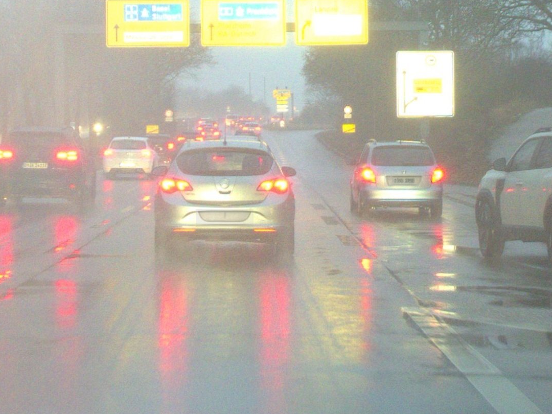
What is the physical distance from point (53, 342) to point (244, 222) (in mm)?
52453

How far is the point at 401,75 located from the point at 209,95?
8078mm

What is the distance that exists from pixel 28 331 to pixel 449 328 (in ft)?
57.1

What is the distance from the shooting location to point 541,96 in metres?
72.5

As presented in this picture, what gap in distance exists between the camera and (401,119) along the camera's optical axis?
73006 millimetres

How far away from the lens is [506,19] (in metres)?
72.4

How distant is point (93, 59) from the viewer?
238ft

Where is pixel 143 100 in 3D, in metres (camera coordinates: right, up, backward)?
(-5.50, 4.41, -72.77)

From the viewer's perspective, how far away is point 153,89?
72775 millimetres

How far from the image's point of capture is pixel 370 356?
73.0m

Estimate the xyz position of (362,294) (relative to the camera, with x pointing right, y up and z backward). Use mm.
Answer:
(3586, -3632, -73235)

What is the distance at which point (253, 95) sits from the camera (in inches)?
2869

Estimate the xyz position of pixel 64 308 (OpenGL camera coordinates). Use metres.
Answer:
(-8.80, -4.21, -72.67)

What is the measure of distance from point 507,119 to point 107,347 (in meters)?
19.1

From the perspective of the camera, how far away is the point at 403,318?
72946mm

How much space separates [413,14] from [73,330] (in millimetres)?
19209

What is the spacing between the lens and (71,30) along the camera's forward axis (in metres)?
72.3

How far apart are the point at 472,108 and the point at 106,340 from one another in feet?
59.1
